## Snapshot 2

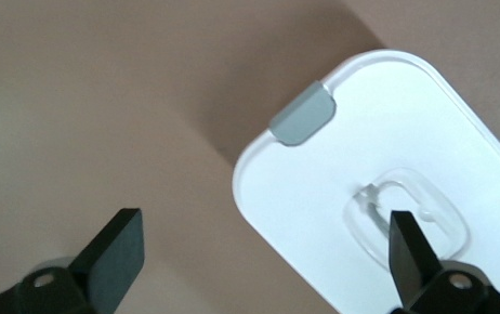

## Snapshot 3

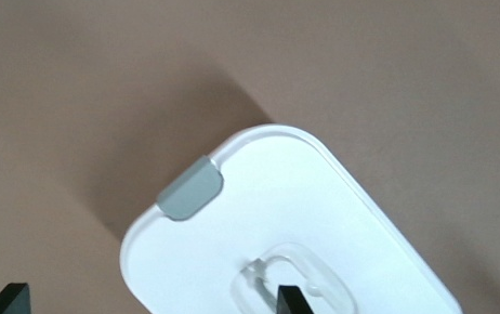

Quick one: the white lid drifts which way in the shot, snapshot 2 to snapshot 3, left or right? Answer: left
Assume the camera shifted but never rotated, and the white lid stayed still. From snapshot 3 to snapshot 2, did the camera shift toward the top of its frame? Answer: no
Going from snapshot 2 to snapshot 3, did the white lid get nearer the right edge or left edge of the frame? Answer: left edge
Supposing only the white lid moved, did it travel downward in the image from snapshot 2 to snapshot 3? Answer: yes
